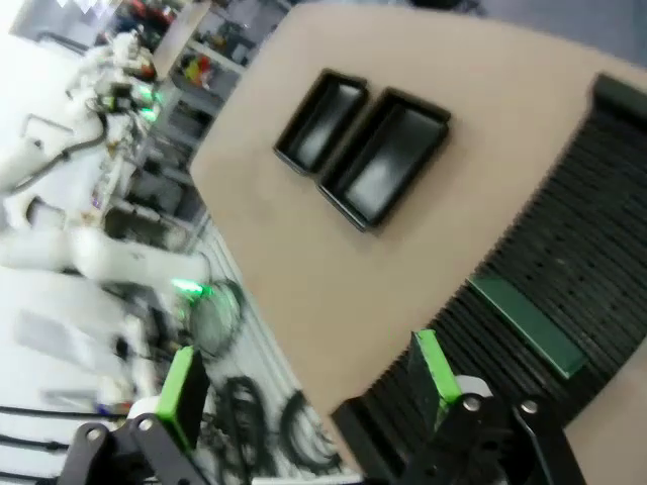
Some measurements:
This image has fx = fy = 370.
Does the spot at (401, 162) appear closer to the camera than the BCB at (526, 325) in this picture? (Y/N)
N
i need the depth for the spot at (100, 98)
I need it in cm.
The camera is 69.2 centimeters from the spot at (100, 98).
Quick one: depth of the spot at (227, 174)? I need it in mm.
I'd say 823 millimeters.
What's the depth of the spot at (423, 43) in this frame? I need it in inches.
The camera is 20.1 inches from the spot at (423, 43).
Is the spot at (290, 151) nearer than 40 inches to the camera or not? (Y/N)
Y
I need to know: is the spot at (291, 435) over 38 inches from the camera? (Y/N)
N
